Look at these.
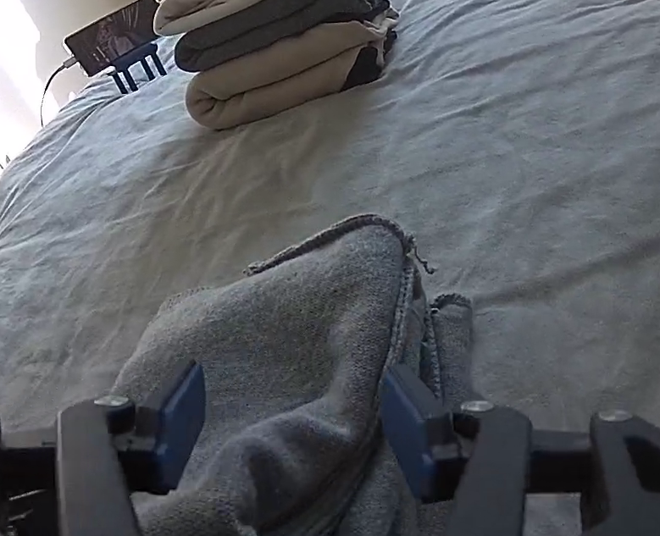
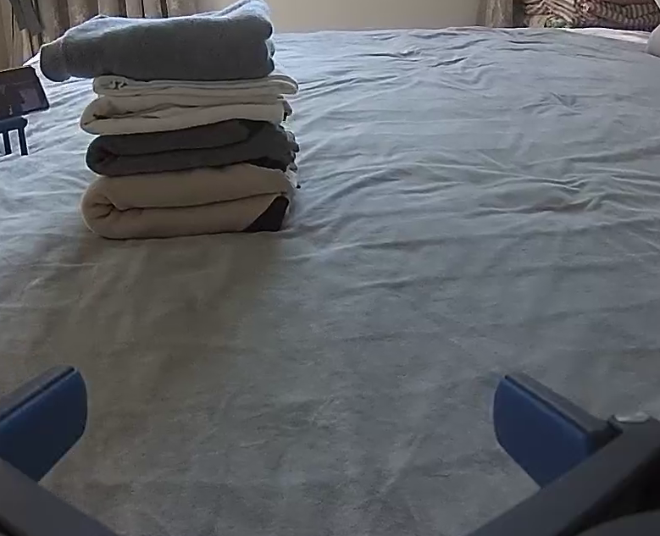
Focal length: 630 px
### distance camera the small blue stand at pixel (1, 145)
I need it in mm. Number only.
799

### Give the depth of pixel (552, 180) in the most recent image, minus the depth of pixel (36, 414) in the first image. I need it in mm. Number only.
282

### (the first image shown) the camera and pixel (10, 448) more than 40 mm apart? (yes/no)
yes

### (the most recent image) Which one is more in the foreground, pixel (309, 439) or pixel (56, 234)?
pixel (309, 439)

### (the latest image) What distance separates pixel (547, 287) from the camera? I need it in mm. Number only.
458

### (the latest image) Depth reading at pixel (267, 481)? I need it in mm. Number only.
305

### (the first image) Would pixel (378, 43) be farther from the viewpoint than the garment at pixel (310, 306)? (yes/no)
yes

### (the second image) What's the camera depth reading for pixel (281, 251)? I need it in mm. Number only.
524

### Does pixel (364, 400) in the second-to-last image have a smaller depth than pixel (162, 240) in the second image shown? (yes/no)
yes

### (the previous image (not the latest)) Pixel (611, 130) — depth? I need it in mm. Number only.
331

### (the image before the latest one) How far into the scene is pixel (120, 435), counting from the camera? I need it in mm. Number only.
96

